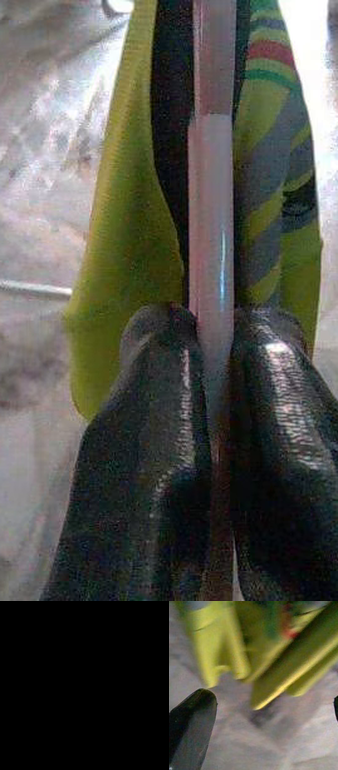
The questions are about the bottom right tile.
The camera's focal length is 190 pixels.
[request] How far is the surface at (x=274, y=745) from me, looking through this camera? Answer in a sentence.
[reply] Along the camera's viewing axis, the surface at (x=274, y=745) is 0.709 m out.
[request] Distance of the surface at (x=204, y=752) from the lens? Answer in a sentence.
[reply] Seen from the camera, the surface at (x=204, y=752) lies at a depth of 0.088 m.
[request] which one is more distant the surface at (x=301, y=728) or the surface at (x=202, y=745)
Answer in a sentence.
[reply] In terms of distance to the camera, between the surface at (x=301, y=728) and the surface at (x=202, y=745) the larger belongs to the surface at (x=301, y=728).
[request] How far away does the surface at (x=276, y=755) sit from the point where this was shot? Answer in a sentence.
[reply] Measured from the camera, the surface at (x=276, y=755) is 0.704 m away.
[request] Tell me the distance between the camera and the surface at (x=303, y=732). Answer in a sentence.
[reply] In this image, the depth of the surface at (x=303, y=732) is roughly 0.731 m.
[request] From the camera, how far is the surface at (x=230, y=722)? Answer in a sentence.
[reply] The estimated depth of the surface at (x=230, y=722) from the camera is 0.701 m.
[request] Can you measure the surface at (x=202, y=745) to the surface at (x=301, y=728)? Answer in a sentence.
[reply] The surface at (x=202, y=745) and the surface at (x=301, y=728) are 0.697 m apart.
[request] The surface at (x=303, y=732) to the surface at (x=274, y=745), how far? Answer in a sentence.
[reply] The straight-line distance between the surface at (x=303, y=732) and the surface at (x=274, y=745) is 0.124 m.
